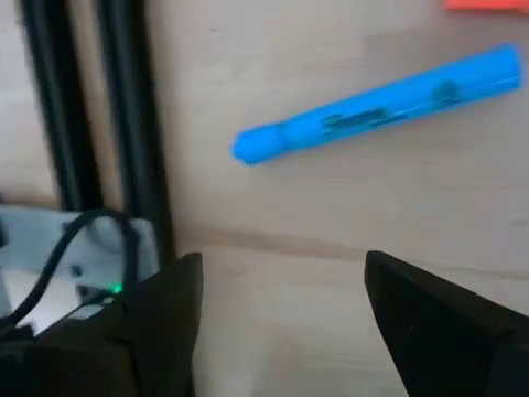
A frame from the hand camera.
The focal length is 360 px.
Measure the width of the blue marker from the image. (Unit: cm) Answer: 1.6 cm
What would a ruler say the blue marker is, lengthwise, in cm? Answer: 12.4 cm
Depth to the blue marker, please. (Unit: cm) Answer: 14.7 cm
